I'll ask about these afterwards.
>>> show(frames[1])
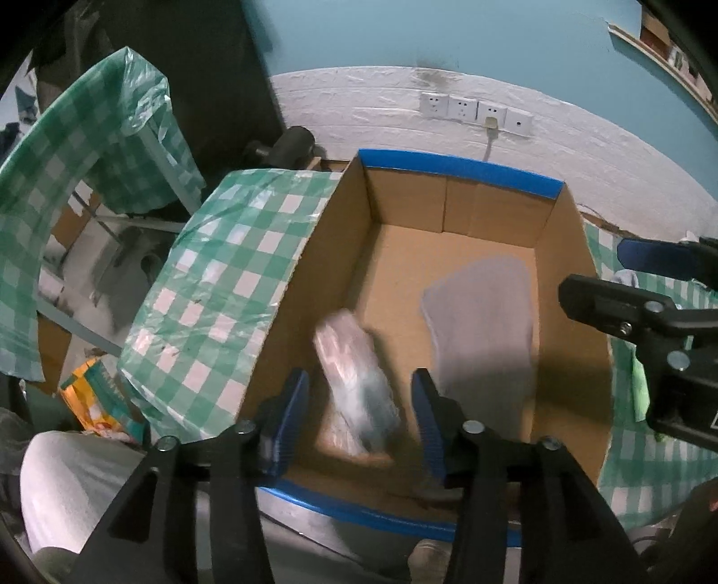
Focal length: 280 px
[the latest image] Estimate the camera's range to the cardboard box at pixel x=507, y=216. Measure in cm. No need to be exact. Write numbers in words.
Twenty-seven centimetres

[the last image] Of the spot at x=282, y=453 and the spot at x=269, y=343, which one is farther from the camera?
The spot at x=269, y=343

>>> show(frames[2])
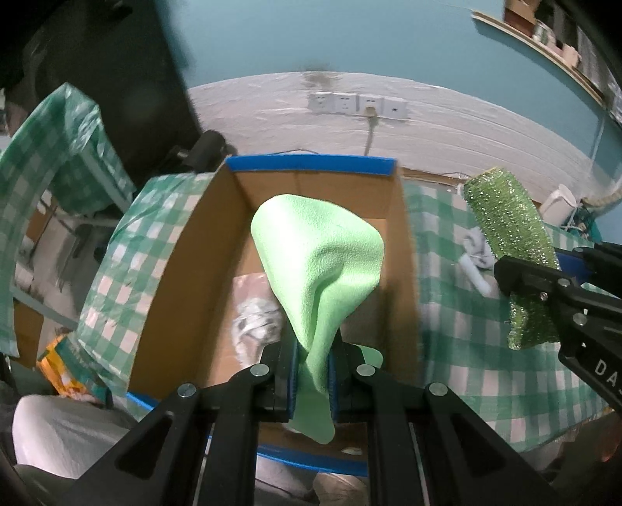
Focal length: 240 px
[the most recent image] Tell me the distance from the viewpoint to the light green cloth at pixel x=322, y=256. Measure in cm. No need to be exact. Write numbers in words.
Ten centimetres

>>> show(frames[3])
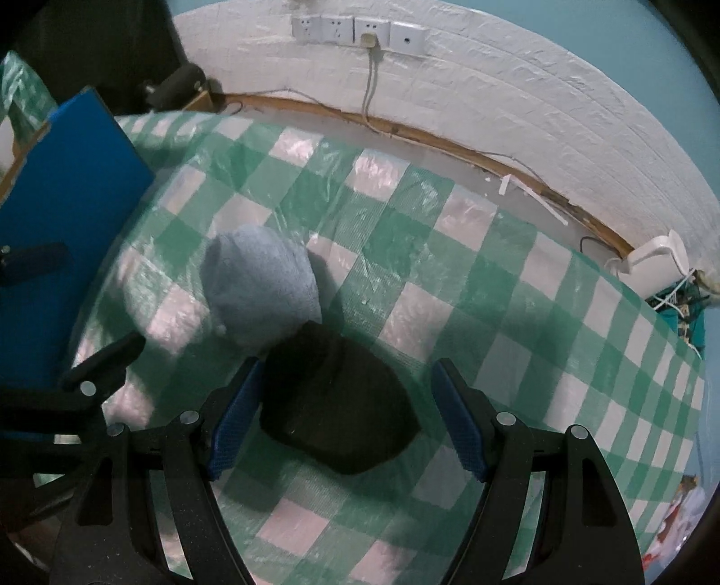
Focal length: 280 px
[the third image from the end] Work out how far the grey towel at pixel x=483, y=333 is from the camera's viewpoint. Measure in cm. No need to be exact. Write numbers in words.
Twenty-four centimetres

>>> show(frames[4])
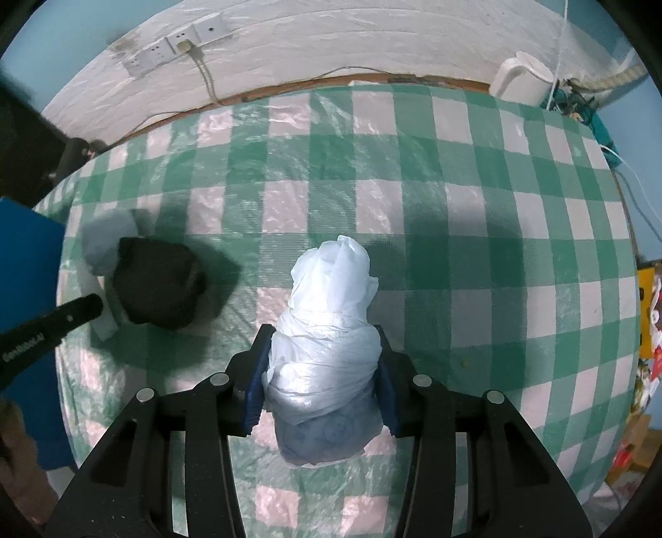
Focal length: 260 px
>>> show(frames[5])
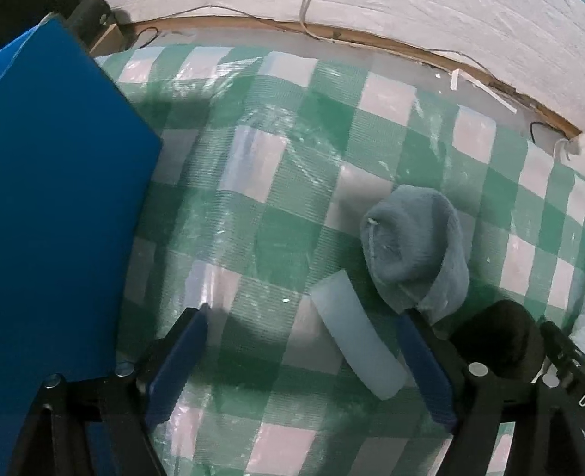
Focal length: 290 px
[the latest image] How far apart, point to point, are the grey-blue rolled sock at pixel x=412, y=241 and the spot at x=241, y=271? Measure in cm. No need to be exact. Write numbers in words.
Eight centimetres

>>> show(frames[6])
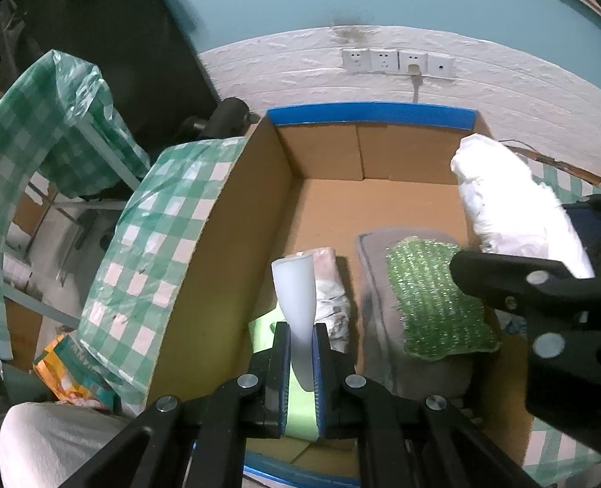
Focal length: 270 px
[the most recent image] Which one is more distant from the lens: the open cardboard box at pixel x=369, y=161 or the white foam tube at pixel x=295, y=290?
The open cardboard box

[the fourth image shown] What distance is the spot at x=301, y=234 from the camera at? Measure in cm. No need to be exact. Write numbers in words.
Sixteen centimetres

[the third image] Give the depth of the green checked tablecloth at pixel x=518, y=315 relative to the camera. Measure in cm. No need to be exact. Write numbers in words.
Fourteen centimetres

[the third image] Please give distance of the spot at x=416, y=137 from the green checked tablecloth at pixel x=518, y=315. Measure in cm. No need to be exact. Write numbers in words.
Sixty-eight centimetres

